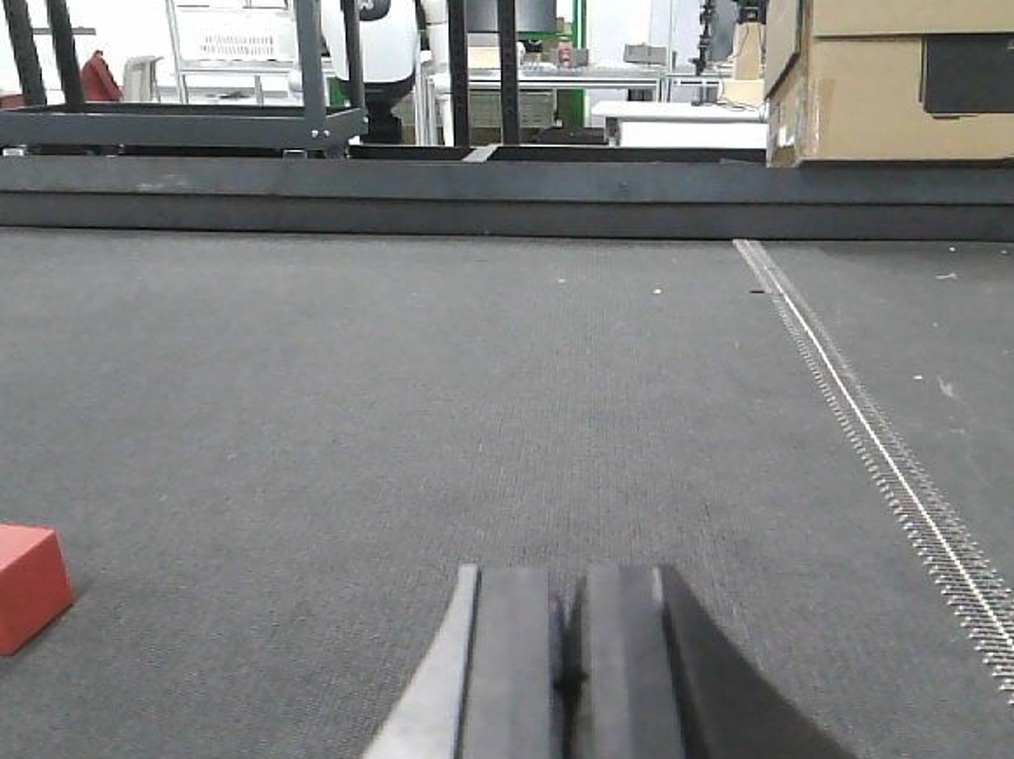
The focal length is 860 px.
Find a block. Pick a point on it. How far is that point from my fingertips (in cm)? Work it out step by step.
Where the fingertips would meet: at (559, 603), depth: about 12.0 cm
Block: at (30, 585), depth: about 32.6 cm
Ahead = object depth - fingertip depth = 32.6 - 12.0 = 20.6 cm
Right of the fingertips: about -19.8 cm
Down from the fingertips: about 4.4 cm
Distance = sqrt(ahead^2 + right^2 + down^2) = sqrt(20.6^2 + (-19.8)^2 + 4.4^2) = 28.9 cm
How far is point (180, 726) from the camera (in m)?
0.287
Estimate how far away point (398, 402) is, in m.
0.536
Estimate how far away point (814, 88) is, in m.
0.856
